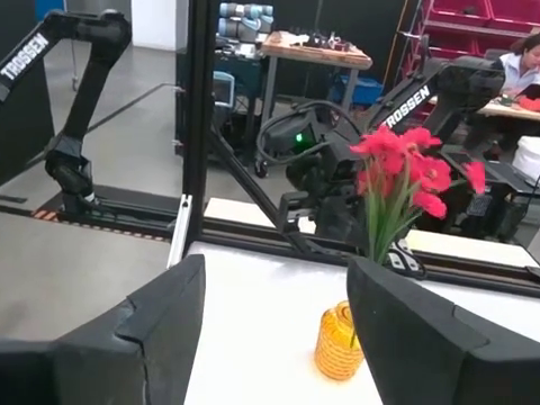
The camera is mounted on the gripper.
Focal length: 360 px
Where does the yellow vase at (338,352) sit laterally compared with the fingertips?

Right 111 mm

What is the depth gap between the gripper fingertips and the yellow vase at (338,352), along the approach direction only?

275 mm

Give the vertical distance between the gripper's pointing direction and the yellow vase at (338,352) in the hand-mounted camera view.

Down 289 mm

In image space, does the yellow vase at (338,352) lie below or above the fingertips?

Below

